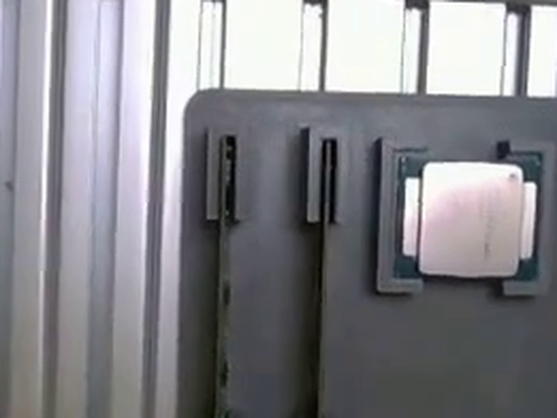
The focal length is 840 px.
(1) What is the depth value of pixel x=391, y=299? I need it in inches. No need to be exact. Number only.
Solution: 13
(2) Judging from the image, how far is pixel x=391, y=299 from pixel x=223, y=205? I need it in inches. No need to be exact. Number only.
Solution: 3
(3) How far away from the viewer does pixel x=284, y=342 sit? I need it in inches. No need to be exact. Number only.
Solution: 13
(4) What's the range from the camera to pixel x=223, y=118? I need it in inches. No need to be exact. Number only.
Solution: 13
